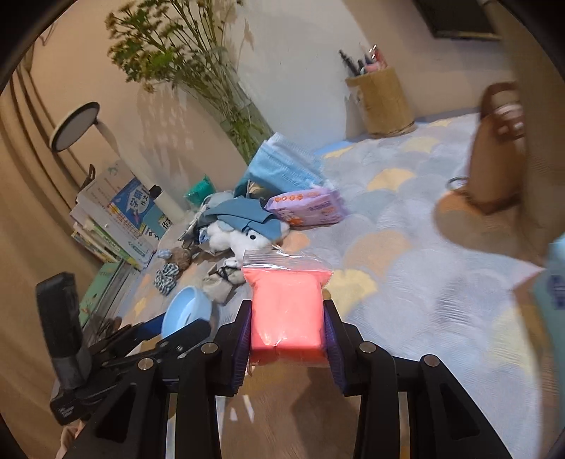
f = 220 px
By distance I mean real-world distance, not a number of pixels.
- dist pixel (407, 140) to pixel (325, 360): 314 millimeters.
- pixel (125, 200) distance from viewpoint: 486 millimeters.
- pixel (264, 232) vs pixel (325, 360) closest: Pixel (325, 360).
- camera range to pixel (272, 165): 227 millimeters.
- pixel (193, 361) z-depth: 64 millimeters.
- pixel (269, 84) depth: 338 millimeters.
